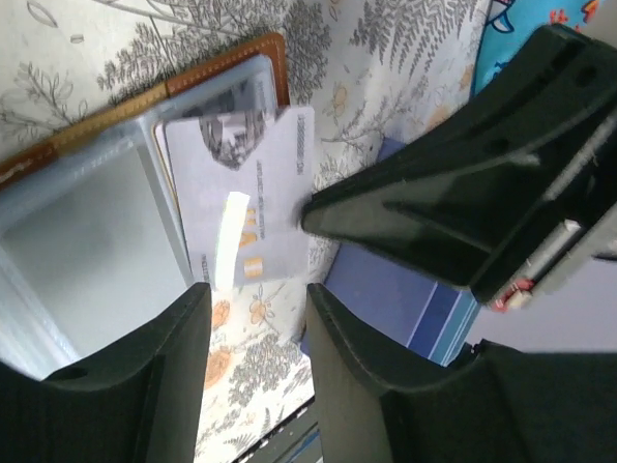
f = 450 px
Q: Pixel (363, 198) and pixel (129, 446): which of them is farther from the lens?
A: pixel (363, 198)
B: pixel (129, 446)
A: A: pixel (363, 198)
Q: Compute the depth of pixel (129, 157) in camera coordinates.
A: 0.282 meters
B: 0.136 meters
A: B: 0.136 meters
Q: Give me the depth of pixel (281, 337).
A: 0.308 meters
B: 0.147 meters
A: A: 0.308 meters
Q: How much deeper does pixel (511, 26) sit in the image than pixel (56, 69)?
A: 0.489 meters
B: 0.228 meters
A: B: 0.228 meters
